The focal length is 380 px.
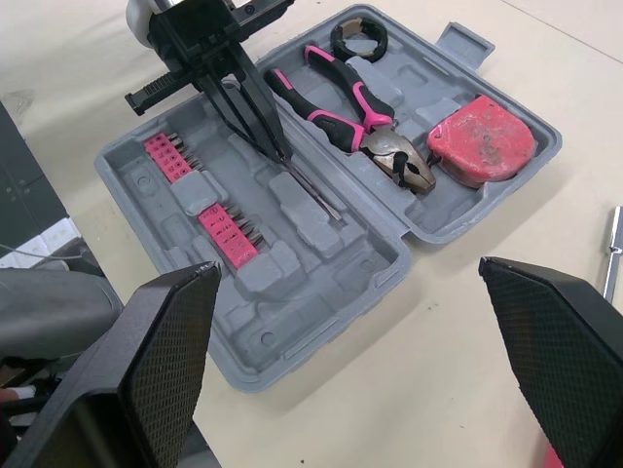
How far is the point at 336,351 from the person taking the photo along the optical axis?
0.698ft

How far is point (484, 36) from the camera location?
1.082 ft

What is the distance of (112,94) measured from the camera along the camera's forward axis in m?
0.33

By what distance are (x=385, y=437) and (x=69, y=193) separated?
0.884 feet

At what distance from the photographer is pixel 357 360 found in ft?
0.69

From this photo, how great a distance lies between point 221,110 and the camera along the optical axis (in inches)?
9.38

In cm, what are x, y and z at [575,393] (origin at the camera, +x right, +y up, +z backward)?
(4.7, -2.8, -6.7)

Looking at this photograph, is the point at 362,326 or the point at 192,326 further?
the point at 362,326

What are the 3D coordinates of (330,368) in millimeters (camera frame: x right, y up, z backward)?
(11, -72, -209)

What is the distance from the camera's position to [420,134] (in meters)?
0.26

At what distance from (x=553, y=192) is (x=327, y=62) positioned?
7.29 inches

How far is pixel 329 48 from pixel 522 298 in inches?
10.86

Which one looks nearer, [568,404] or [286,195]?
[568,404]

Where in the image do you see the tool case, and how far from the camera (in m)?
(321,292), 0.221 m

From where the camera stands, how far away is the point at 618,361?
2.28 inches

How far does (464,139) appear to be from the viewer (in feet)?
0.81

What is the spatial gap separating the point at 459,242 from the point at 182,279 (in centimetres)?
19.8

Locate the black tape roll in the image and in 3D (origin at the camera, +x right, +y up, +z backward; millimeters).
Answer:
(357, 41), at (38, 159, -305)

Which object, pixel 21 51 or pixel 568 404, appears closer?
pixel 568 404
